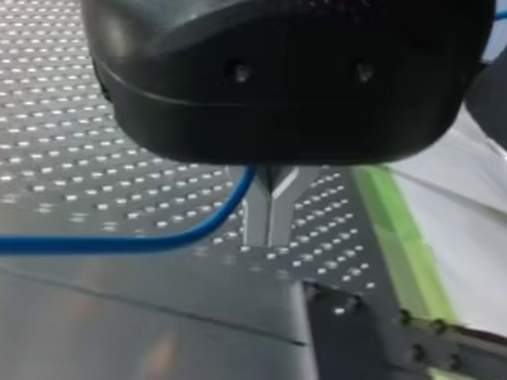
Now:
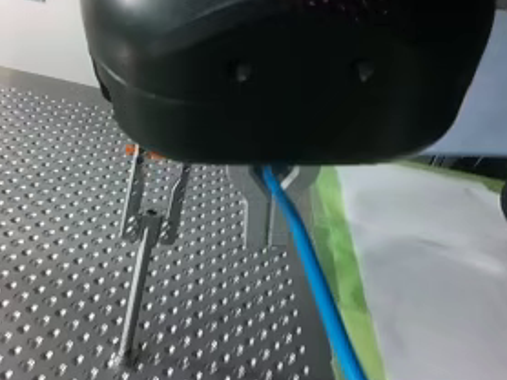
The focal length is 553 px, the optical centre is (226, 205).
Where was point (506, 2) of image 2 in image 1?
out of view
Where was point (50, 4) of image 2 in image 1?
out of view
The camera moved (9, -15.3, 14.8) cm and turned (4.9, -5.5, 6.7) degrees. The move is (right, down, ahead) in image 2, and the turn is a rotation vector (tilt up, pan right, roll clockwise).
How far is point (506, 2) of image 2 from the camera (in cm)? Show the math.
In image 1: out of view, so can't triangulate
Depth by eye ~ 115.5 cm
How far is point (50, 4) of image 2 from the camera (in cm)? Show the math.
In image 1: out of view, so can't triangulate
Depth by eye ~ 113.3 cm
